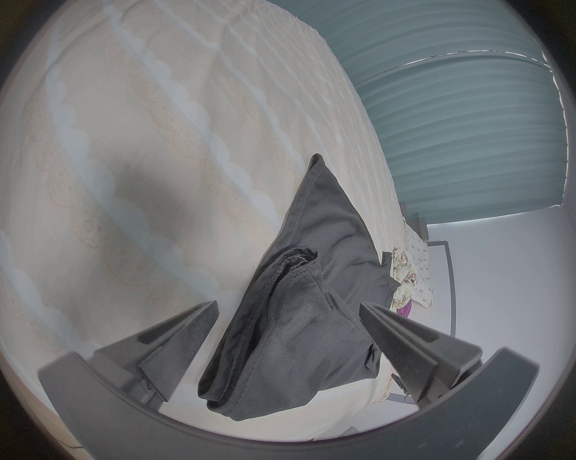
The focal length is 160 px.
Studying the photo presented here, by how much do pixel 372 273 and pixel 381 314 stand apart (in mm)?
285

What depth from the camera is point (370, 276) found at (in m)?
0.301

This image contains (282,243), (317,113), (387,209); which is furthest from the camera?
(387,209)

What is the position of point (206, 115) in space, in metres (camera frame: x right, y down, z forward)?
(-0.061, -0.087, 0.093)

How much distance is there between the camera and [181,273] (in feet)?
0.260

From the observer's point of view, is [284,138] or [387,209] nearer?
[284,138]

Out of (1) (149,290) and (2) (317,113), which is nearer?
(1) (149,290)

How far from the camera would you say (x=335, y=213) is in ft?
0.683

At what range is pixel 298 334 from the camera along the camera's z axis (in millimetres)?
130

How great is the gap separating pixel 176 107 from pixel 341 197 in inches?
8.76

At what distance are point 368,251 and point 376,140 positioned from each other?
0.787 m

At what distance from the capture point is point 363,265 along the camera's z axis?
276 mm

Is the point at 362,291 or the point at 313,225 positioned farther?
the point at 362,291

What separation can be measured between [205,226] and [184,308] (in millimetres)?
52

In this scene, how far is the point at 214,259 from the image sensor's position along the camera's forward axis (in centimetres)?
9.5

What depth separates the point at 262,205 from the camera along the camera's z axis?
0.415 ft

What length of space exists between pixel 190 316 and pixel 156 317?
0.083 ft

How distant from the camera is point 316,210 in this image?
0.176 m

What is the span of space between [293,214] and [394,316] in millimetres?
114

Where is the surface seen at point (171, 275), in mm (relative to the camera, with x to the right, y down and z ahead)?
(-66, 26, 75)

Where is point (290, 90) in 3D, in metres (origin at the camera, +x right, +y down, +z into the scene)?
(0.005, -0.201, 0.178)

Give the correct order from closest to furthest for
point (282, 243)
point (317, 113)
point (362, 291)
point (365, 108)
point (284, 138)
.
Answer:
point (282, 243) < point (284, 138) < point (317, 113) < point (362, 291) < point (365, 108)

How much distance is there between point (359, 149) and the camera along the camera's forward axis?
1.265 feet
